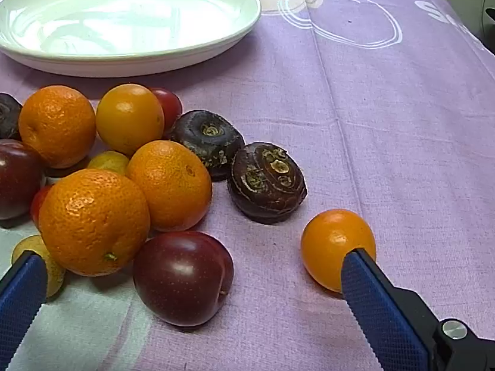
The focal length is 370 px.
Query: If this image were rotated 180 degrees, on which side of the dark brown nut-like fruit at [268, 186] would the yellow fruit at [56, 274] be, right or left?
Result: right
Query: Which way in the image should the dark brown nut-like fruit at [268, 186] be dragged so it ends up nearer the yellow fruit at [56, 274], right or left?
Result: left
